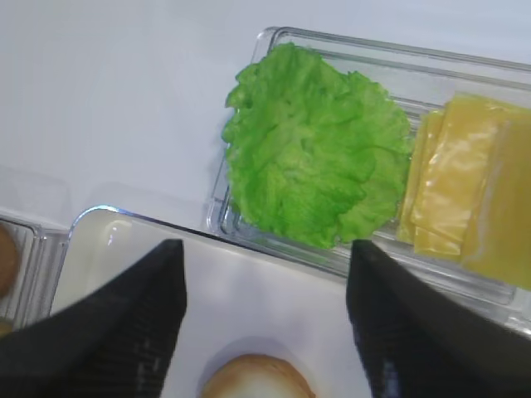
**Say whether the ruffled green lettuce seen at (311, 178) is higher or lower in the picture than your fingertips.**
Higher.

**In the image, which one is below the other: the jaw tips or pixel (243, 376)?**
Pixel (243, 376).

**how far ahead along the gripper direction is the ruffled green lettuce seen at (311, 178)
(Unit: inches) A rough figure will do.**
5 inches.

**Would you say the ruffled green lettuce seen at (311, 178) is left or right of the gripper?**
Right.

